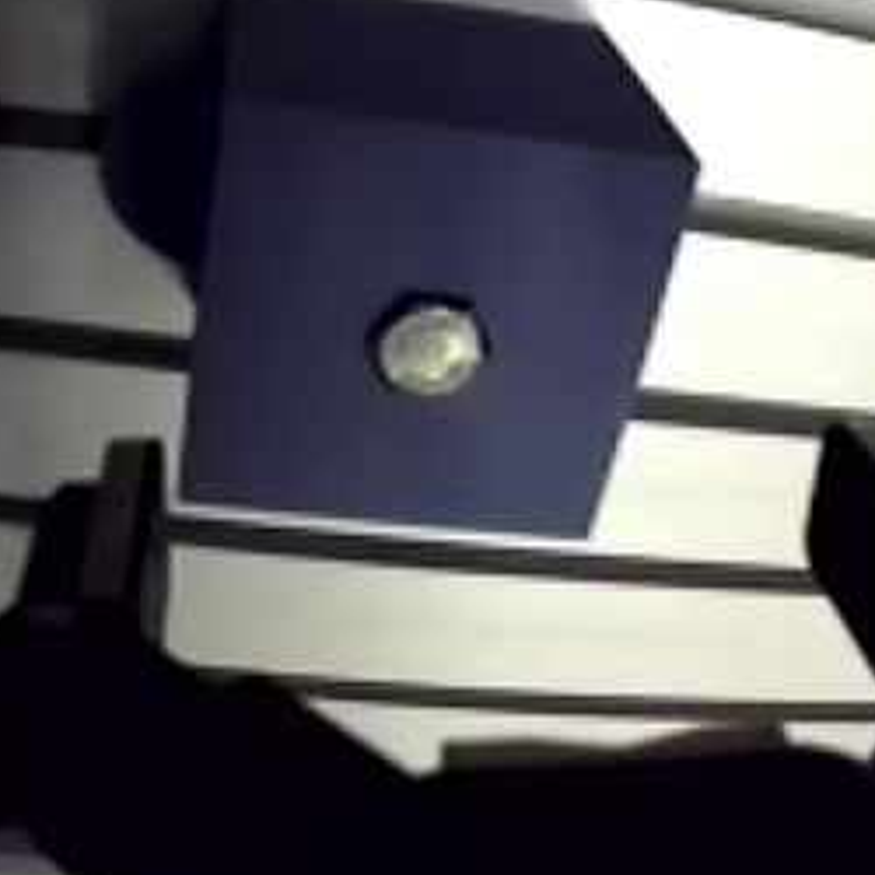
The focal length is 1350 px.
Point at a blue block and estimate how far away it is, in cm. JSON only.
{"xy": [460, 166], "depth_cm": 20.1}
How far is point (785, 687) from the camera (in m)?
0.352
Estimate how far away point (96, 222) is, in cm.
28.4
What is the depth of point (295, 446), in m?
0.225
